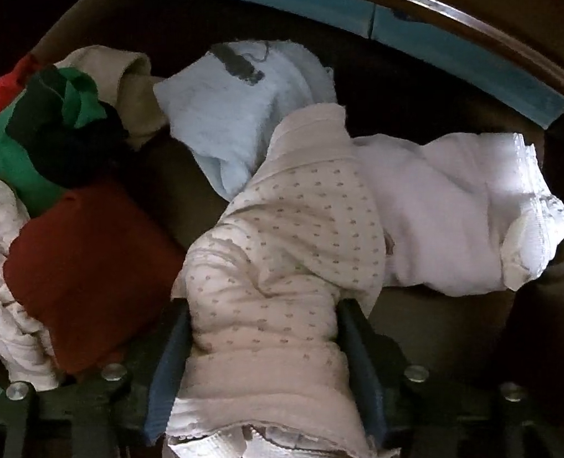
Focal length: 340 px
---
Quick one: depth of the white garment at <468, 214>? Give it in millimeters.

133

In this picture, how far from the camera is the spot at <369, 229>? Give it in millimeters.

108

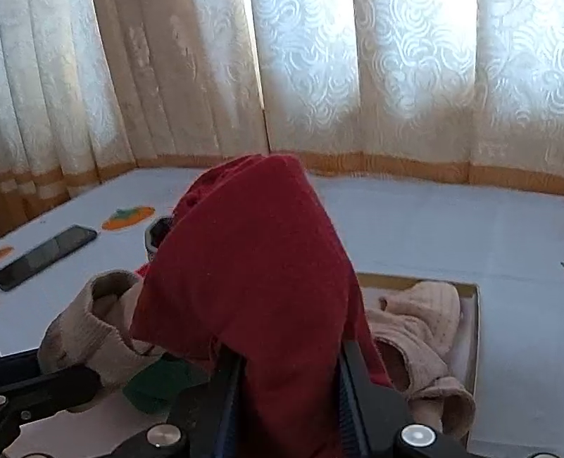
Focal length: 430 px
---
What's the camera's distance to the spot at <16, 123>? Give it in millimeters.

909

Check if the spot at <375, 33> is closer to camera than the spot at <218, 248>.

no

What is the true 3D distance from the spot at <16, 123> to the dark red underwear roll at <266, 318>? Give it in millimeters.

1073

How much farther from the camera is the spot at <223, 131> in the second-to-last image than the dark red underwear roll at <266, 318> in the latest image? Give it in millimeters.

25

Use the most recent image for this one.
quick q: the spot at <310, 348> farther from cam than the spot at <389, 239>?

no

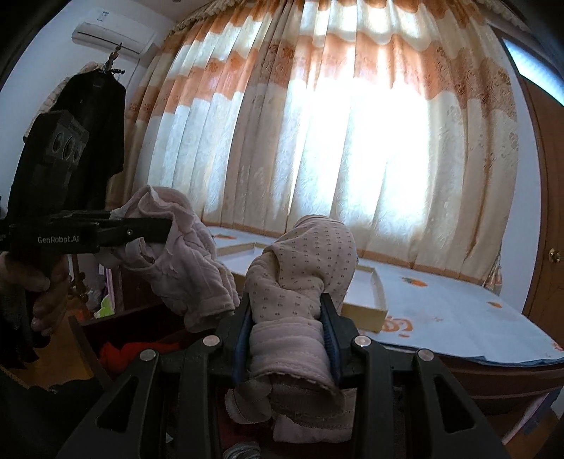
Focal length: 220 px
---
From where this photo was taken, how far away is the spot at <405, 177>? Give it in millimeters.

569

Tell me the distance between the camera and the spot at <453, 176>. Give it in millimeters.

473

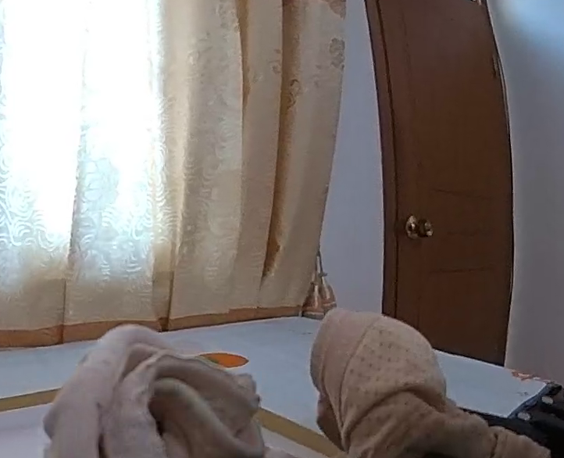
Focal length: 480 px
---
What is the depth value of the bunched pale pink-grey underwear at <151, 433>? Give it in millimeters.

80

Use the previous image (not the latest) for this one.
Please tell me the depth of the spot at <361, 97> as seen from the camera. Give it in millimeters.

604

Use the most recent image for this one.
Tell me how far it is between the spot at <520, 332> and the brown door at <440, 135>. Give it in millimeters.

863

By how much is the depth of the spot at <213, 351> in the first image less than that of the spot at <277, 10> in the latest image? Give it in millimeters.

775

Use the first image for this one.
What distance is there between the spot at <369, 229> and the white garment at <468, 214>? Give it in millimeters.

60

